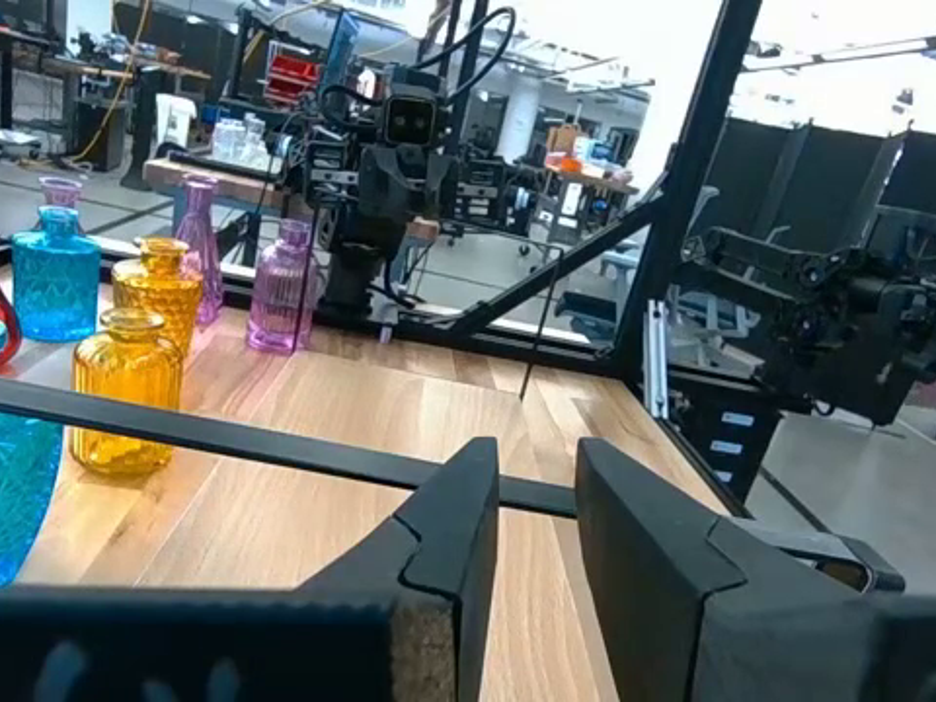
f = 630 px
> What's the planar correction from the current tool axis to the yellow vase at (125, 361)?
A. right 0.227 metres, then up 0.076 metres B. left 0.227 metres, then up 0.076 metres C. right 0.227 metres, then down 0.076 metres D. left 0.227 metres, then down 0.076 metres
D.
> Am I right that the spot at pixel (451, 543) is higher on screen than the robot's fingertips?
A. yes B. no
B.
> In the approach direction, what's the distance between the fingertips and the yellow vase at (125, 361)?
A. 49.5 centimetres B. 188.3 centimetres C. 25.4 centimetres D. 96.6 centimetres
C.
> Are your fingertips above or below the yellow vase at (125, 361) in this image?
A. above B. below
B.
